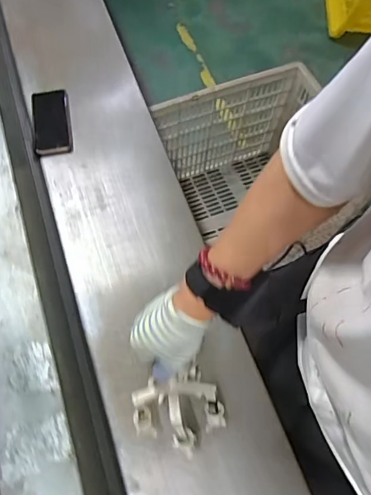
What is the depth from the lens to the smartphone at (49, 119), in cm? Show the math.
Opposite edges: (48, 91), (54, 155)
Actual size parallel to the image plane: about 13.7 cm
Size in the image = sqrt((54 - 48)^2 + (155 - 91)^2) = 64 px
Focal length: about 430 px
Distance from the camera = focal length * actual size / size in the image = 430 * 13.7 / 64 = 92.0 cm
